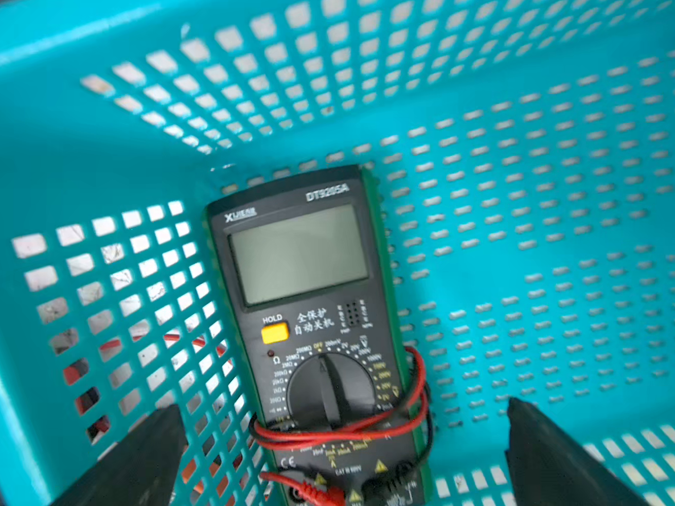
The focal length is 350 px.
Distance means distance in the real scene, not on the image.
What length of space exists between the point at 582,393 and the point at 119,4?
265mm

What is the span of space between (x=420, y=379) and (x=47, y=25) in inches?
7.15

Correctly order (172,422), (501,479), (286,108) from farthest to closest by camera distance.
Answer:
(501,479)
(286,108)
(172,422)

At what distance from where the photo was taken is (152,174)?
155 mm

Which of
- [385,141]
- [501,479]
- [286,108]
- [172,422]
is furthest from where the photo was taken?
[501,479]

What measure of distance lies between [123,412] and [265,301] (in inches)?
2.69

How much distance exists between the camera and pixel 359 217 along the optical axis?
160 millimetres

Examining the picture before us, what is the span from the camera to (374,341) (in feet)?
0.556

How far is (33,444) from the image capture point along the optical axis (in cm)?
10.7

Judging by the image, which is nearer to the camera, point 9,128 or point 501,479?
point 9,128

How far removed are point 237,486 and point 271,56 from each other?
19.0 cm

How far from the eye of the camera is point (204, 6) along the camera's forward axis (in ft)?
0.264

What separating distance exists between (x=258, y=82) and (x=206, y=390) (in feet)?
0.449

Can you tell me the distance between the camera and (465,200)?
18.1 cm

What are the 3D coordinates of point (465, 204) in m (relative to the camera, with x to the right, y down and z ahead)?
(0.068, -0.024, 0.182)

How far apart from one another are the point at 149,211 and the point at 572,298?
223mm

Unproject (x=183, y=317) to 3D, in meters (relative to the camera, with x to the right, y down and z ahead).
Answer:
(-0.074, 0.028, 0.168)

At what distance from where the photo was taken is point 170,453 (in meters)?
0.095

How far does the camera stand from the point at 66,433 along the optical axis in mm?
116

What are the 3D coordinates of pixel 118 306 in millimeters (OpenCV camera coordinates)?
(-87, 19, 139)

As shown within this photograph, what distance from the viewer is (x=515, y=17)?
12.5cm

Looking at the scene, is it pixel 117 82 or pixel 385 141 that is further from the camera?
pixel 385 141

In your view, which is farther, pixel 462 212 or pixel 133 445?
pixel 462 212
